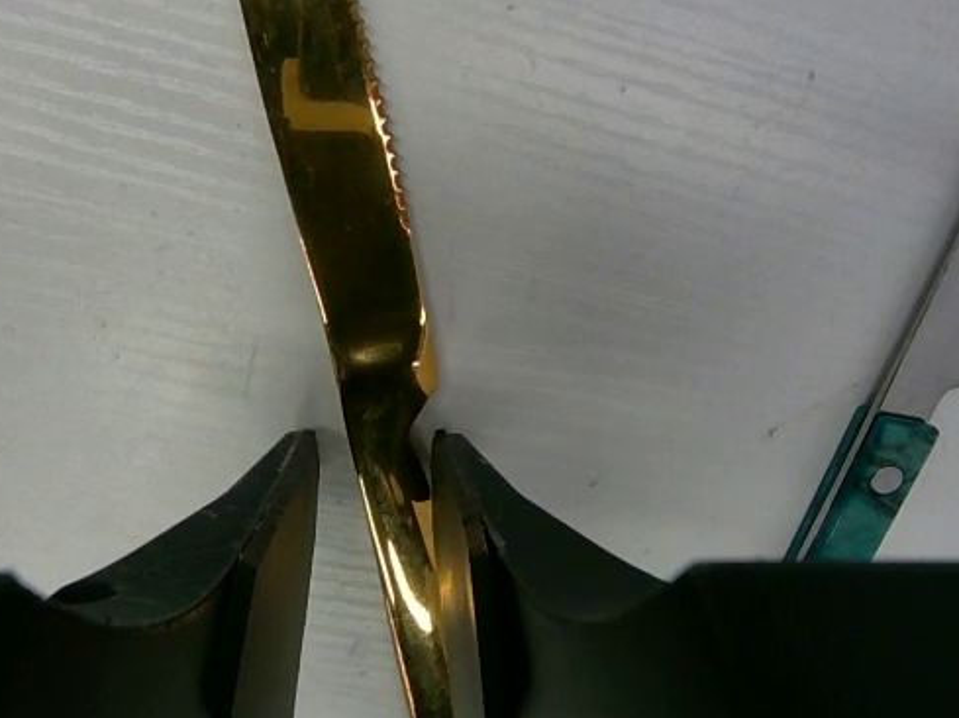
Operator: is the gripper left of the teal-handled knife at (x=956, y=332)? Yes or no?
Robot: yes
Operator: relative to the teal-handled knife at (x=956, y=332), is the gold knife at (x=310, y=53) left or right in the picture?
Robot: left
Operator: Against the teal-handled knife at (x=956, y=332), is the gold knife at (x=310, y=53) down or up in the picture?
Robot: up
